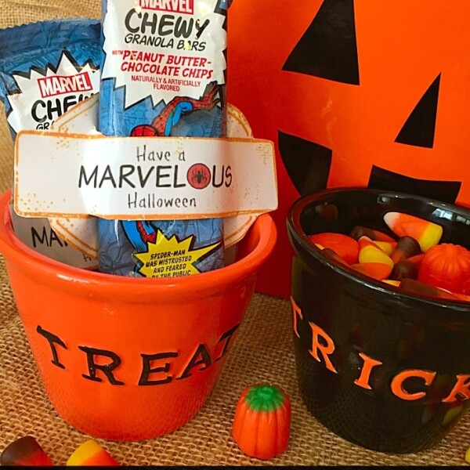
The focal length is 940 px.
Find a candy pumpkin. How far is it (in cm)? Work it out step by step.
Location: (262, 421)
Endpoints: (260, 458), (264, 384)
Apparent span = √((264 − 260)² + (458 − 384)²) = 74 px
Actual span ≈ 2.7 cm
Distance from the camera = focal length × actual span / apparent span = 940 × 2.7 / 74 = 34.3 cm
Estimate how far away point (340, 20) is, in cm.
38.0
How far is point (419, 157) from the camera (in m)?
0.389
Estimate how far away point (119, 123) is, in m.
0.323
